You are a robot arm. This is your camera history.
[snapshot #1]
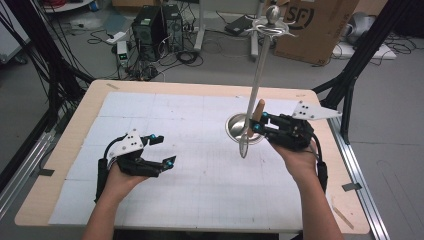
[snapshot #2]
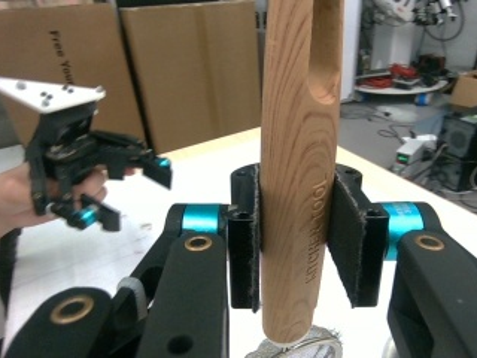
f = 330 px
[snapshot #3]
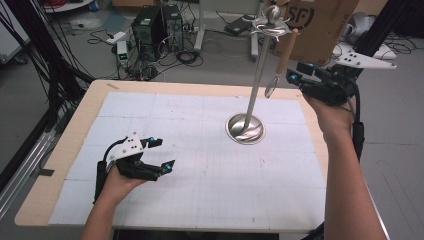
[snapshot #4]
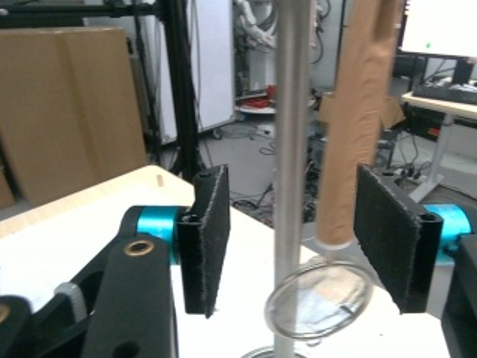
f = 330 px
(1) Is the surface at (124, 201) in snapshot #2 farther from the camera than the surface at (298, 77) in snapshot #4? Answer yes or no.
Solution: yes
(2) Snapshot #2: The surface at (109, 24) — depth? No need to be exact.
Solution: 1.7m
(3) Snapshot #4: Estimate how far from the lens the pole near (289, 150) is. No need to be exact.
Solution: 0.2m
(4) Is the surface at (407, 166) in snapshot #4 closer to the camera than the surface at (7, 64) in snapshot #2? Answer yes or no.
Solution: no
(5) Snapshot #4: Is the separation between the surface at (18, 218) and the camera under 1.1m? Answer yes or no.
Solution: yes
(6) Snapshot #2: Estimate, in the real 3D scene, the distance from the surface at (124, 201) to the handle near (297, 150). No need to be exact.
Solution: 0.5m
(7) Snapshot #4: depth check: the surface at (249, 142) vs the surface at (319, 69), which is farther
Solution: the surface at (319, 69)
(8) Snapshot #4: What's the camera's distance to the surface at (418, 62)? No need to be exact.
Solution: 2.6m
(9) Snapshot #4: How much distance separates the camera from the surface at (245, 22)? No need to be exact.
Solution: 2.7m
